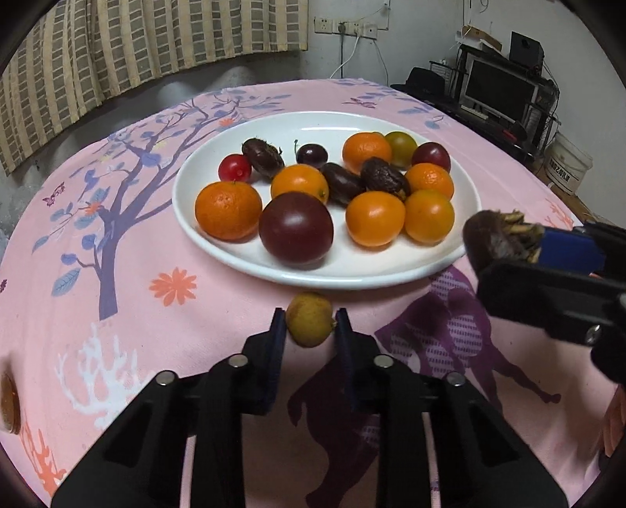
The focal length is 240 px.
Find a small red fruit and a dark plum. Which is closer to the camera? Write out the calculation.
Small red fruit: at (235, 168), depth ≈ 18.0 cm
Dark plum: at (296, 231), depth ≈ 11.9 cm
Compare the depths: 11.9 < 18.0
Answer: dark plum
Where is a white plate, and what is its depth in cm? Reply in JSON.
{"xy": [348, 267], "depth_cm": 14.5}
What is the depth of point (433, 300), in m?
0.135
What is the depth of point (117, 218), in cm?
18.3
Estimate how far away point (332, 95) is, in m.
0.424
